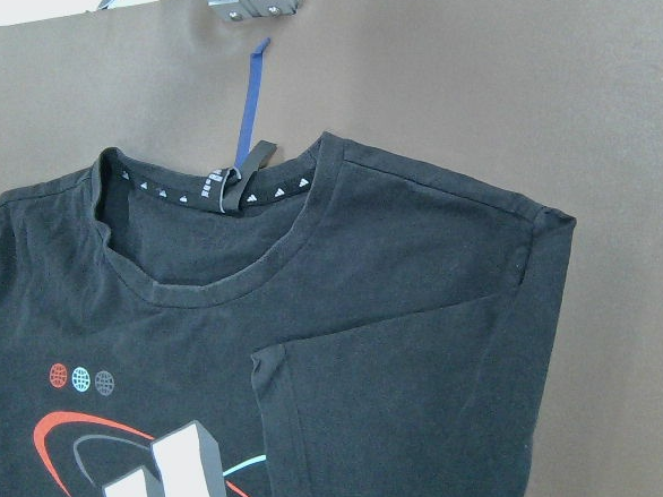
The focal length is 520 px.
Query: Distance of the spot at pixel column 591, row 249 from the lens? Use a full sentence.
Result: The spot at pixel column 591, row 249 sits 27.9 centimeters from the camera.
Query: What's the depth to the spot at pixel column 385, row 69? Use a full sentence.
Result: The spot at pixel column 385, row 69 sits 34.5 centimeters from the camera.
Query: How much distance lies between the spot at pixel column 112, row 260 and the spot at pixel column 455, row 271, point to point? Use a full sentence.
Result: A straight line from the spot at pixel column 112, row 260 to the spot at pixel column 455, row 271 would be 25.0 centimeters long.
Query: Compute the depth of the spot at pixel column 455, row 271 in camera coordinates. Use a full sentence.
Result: The distance between the camera and the spot at pixel column 455, row 271 comes out to 30.1 centimeters.
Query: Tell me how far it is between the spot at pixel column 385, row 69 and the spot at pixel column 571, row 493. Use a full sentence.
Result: Measured in 3D, the distance from the spot at pixel column 385, row 69 to the spot at pixel column 571, row 493 is 26.8 centimeters.
